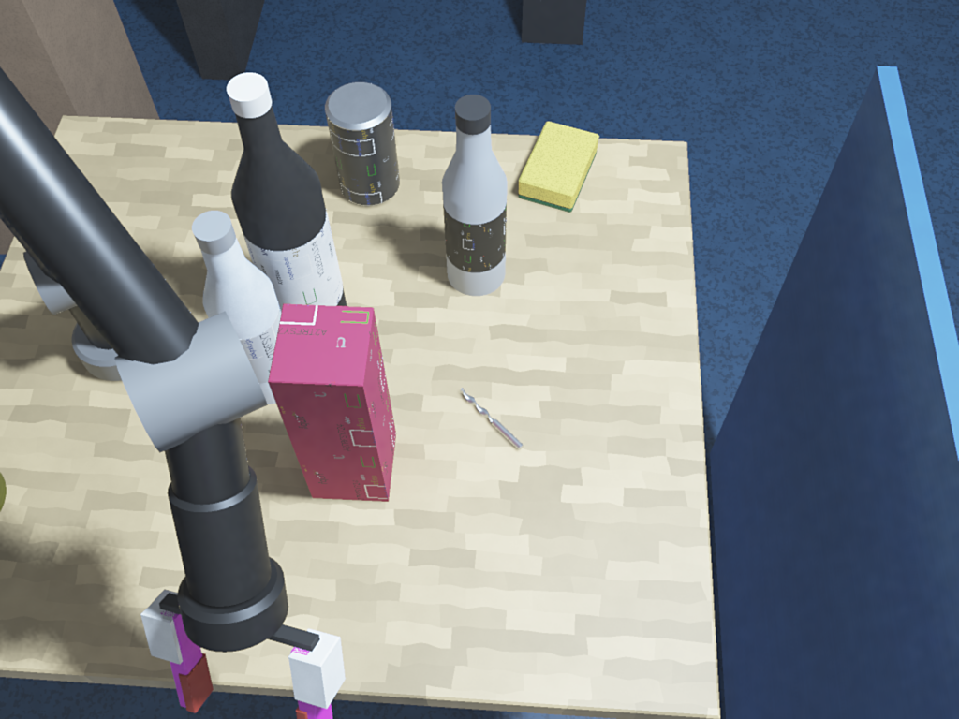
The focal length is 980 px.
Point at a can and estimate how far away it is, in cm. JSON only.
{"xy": [363, 142], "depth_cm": 97.8}
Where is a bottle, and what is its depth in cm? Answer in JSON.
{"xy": [281, 205], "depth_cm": 80.5}
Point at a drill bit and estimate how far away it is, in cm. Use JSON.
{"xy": [494, 421], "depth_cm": 91.6}
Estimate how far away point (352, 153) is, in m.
0.990
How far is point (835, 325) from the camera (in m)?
1.104
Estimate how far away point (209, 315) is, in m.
0.823
